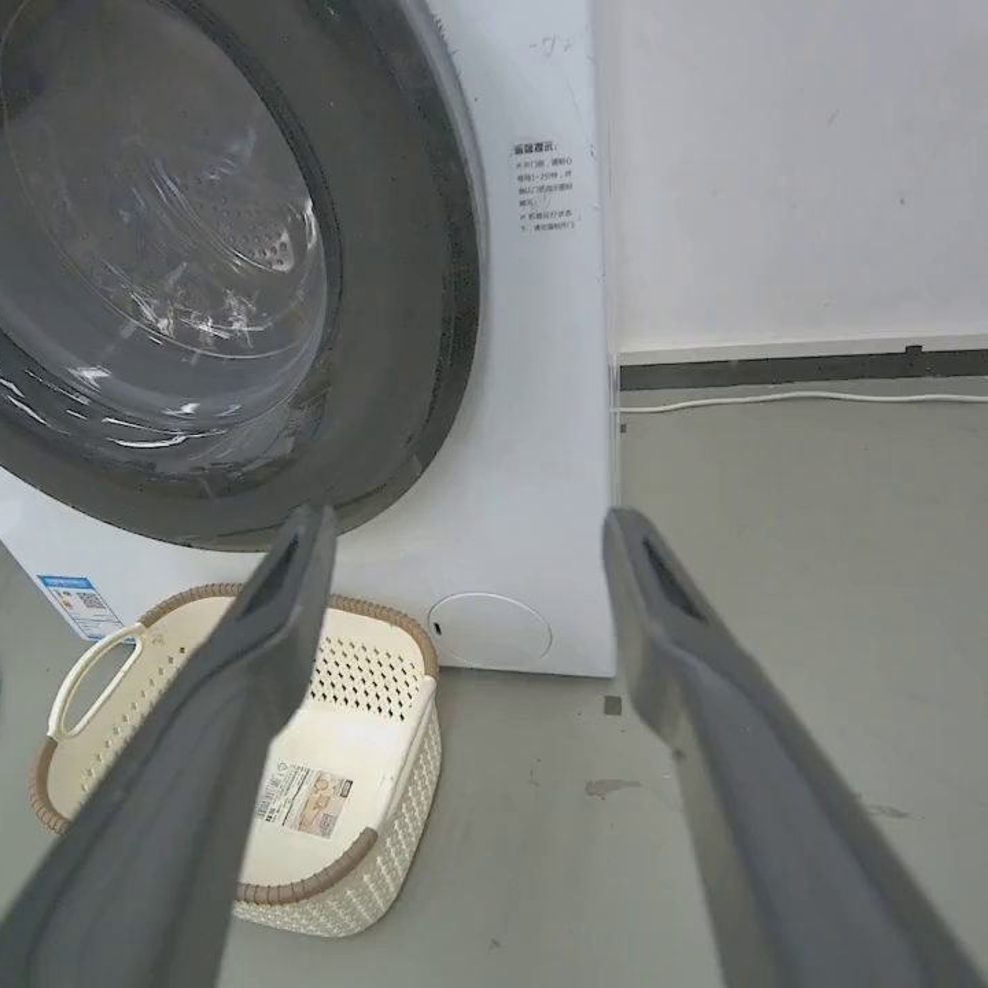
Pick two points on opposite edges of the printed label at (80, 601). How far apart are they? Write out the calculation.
Real size: about 8.4 cm
Edges: (59, 576), (106, 634)
Size in pixels = sqrt((106 - 59)^2 + (634 - 576)^2) = 75 px
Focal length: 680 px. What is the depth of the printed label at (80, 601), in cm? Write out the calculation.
Depth = focal length * real size / size in pixels = 680 * 8.4 / 75 = 76.2 cm
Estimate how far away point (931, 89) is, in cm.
71.7
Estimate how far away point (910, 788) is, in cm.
53.3
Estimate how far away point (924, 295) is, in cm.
85.3
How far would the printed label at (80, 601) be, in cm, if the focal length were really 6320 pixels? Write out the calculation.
Depth = focal length * real size / size in pixels = 6320 * 8.4 / 75 = 707.8 cm
